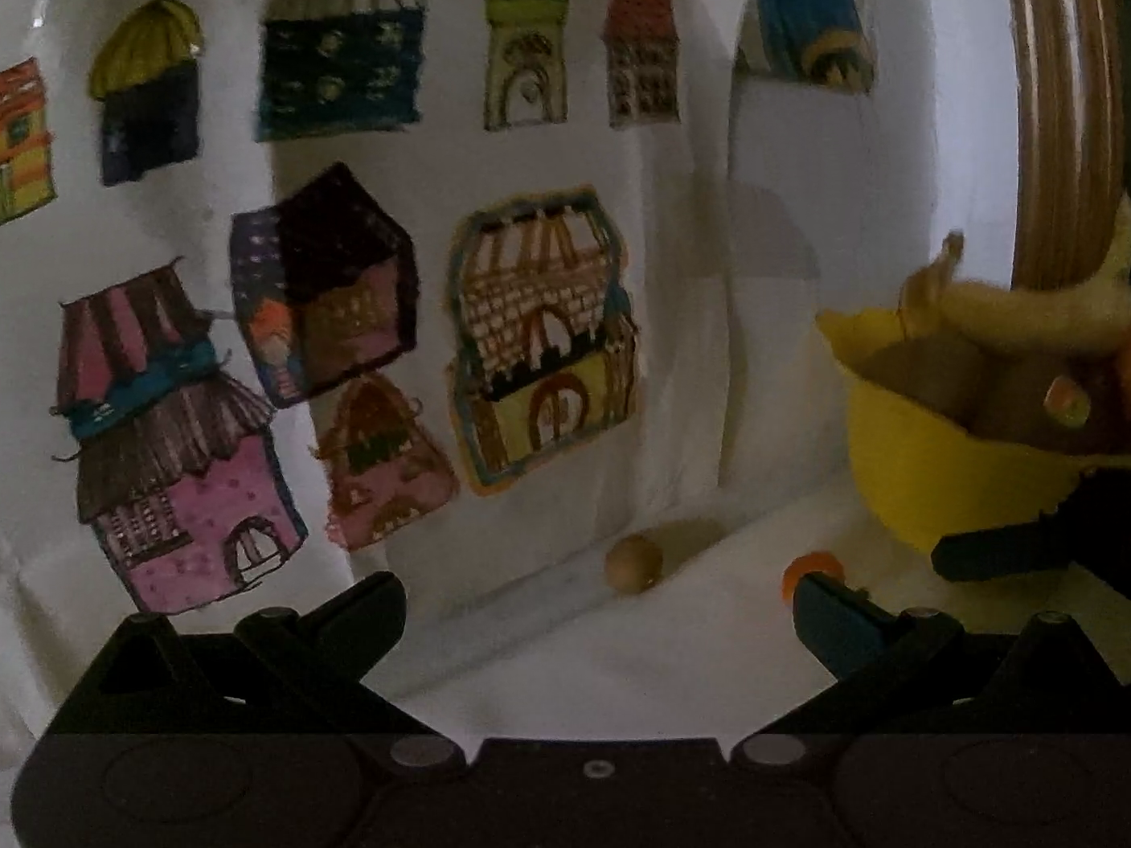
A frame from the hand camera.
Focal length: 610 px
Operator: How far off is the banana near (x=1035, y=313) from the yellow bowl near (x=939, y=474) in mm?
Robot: About 95 millimetres
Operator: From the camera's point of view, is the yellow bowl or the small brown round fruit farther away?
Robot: The small brown round fruit
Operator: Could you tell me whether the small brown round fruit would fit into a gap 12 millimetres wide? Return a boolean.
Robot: False
